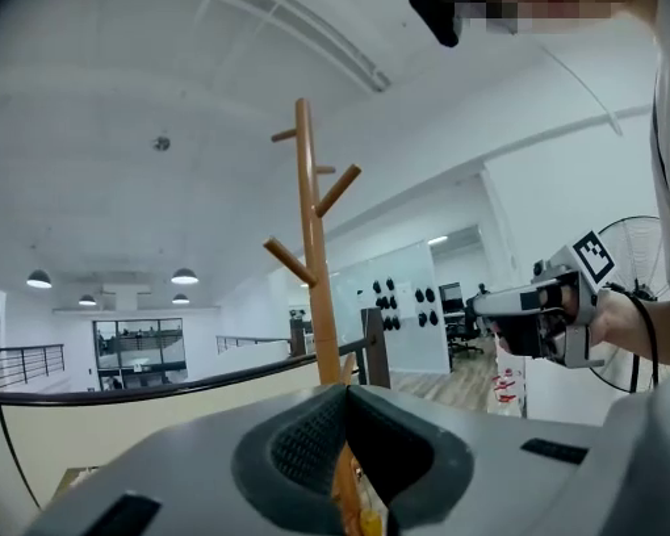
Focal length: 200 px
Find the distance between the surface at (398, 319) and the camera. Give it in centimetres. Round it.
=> Roughly 357 centimetres
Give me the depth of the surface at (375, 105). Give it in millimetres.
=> Roughly 1789 millimetres
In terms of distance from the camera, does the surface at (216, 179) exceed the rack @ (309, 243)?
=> Yes
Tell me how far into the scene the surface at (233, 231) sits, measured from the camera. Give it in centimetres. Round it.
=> Roughly 413 centimetres
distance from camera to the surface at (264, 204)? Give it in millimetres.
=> Roughly 3428 millimetres
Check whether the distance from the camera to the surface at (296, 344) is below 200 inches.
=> Yes
